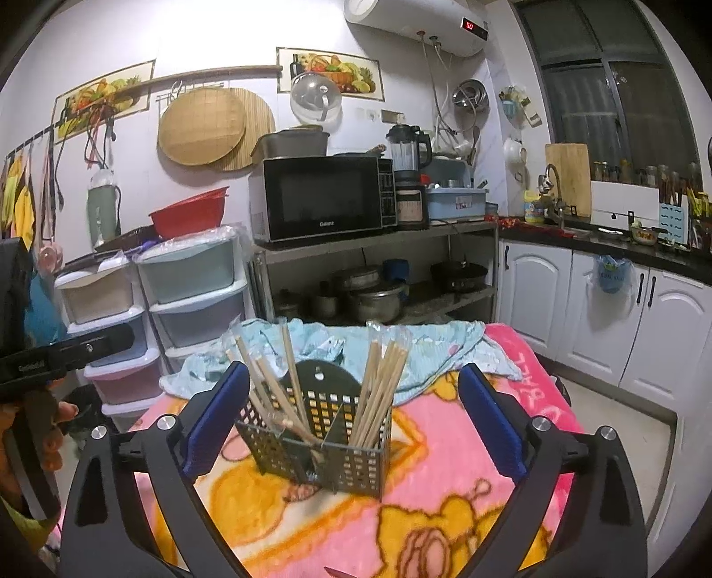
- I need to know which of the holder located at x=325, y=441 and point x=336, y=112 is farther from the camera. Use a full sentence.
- Of the holder located at x=325, y=441 and point x=336, y=112, the one farther from the camera is point x=336, y=112.
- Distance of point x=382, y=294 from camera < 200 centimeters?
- Yes
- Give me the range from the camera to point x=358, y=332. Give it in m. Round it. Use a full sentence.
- Point x=358, y=332 lies at roughly 0.71 meters from the camera.
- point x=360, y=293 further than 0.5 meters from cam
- Yes
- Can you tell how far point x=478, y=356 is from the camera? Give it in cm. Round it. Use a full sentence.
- Seen from the camera, point x=478, y=356 lies at a depth of 53 centimeters.
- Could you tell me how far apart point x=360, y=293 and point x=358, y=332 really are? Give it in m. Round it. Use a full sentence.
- The 3D distance between point x=360, y=293 and point x=358, y=332 comes to 0.34 meters.
